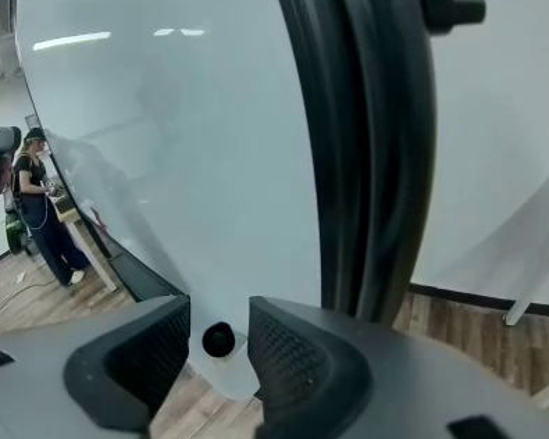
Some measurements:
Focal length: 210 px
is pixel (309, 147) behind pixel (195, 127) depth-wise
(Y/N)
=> N
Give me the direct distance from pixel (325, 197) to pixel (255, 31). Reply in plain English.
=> Estimated: 7.3 cm.
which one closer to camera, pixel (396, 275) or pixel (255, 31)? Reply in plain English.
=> I'd say pixel (255, 31).
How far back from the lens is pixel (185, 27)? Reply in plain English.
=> 7.1 cm.
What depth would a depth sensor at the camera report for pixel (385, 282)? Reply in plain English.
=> It's 9.1 cm away.
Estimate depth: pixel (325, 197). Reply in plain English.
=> Roughly 9.0 cm.
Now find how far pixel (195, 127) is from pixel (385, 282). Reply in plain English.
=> Roughly 12.4 cm in a straight line.
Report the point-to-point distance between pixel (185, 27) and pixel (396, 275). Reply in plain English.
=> I'd say 14.8 cm.
